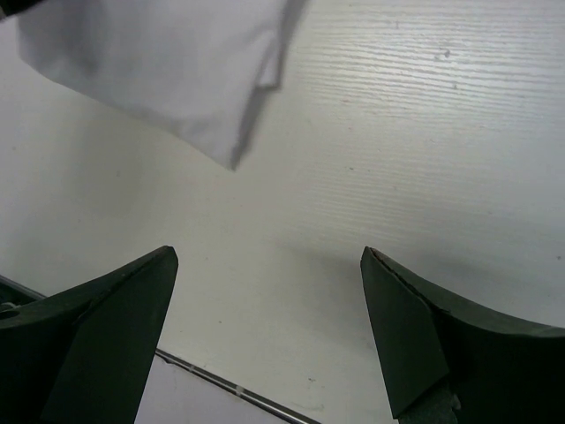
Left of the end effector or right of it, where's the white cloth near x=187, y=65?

Left

